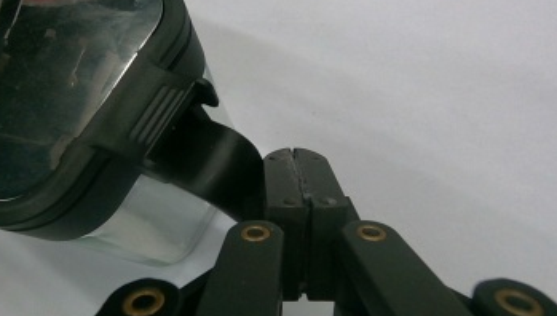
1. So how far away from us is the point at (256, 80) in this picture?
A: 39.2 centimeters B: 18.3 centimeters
B
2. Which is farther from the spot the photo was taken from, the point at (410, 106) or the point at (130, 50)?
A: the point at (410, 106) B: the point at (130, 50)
A
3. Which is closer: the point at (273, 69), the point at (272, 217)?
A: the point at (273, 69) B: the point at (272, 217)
B
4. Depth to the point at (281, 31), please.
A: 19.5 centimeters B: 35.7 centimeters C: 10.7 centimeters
A
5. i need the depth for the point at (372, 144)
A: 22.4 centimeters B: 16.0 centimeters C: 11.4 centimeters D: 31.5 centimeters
B
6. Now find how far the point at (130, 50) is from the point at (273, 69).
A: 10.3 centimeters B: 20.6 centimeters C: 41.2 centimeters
A
